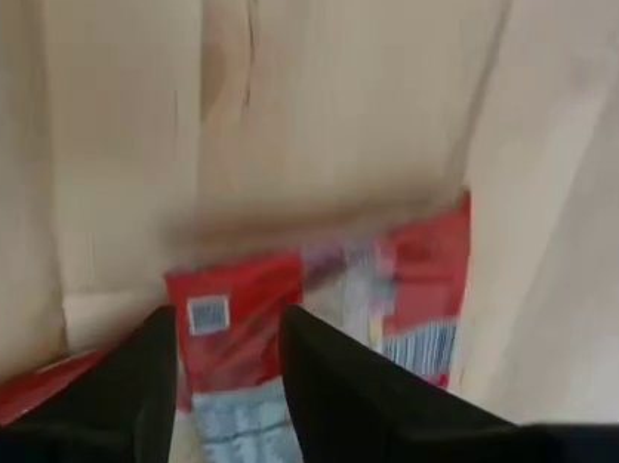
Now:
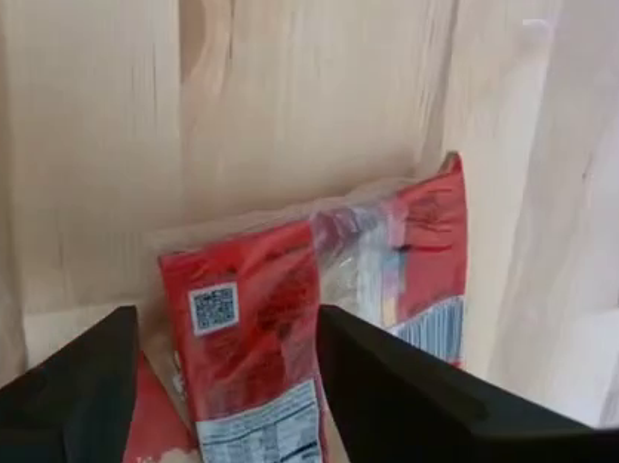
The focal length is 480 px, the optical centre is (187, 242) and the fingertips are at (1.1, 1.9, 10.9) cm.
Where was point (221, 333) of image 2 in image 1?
[214, 334]
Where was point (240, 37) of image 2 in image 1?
[258, 80]
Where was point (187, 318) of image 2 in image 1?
[185, 321]
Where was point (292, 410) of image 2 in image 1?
[275, 395]
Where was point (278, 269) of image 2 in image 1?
[267, 289]
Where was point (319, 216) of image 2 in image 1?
[310, 248]
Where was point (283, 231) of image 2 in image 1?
[275, 259]
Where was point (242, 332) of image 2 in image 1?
[232, 334]
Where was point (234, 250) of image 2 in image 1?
[230, 273]
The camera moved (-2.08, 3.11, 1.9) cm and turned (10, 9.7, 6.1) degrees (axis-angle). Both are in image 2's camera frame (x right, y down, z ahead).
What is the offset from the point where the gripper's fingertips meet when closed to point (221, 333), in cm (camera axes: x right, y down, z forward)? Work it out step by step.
In image 1: (214, 334)
Lens distortion: small
With the camera's turn undone = (214, 334) rotated by (-10, -9.7, -6.1) degrees = (147, 426)
Disparity in y = 426 - 333 = 93 px
Pixels from centre = 426 - 242 = 184 px
Depth = (focal length * move down - pixels from centre * move ahead) / disparity = (480 * 3.11 - 184 * 1.9) / 93 = (1492.8 - 349.6) / 93 = 1143.2 / 93 = 12.3 cm
Right of the camera = (x - centre x) * depth / focal length = (221 - 187) * 12.3 / 480 = 0.9 cm
Down from the camera = (y - centre y) * depth / focal length = (333 - 242) * 12.3 / 480 = 2.3 cm
From the fingertips = (right, down, depth) - fingertips = (0.9, 2.3, 12.3) - (1.1, 1.9, 10.9) = (-0.2, 0.4, 1.4) cm
Between the fingers? maybe
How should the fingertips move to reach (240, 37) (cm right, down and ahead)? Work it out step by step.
In image 1: (258, 80)
Lens distortion: small
With the camera's turn undone = (258, 80) rotated by (-10, -9.7, -6.1) degrees = (163, 168)
Disparity in y = 168 - 37 = 131 px
Pixels from centre = 168 - 242 = -74 px
Depth = (focal length * move down - pixels from centre * move ahead) / disparity = (480 * 3.11 - (-74) * 1.9) / 131 = (1492.8 - (-140.6)) / 131 = 1633.4 / 131 = 12.5 cm
Right of the camera = (x - centre x) * depth / focal length = (240 - 187) * 12.5 / 480 = 1.4 cm
Down from the camera = (y - centre y) * depth / focal length = (37 - 242) * 12.5 / 480 = -5.3 cm
From the fingertips = (right, down, depth) - fingertips = (1.4, -5.3, 12.5) - (1.1, 1.9, 10.9) = (0.3, -7.2, 1.6) cm
Between the fingers? no
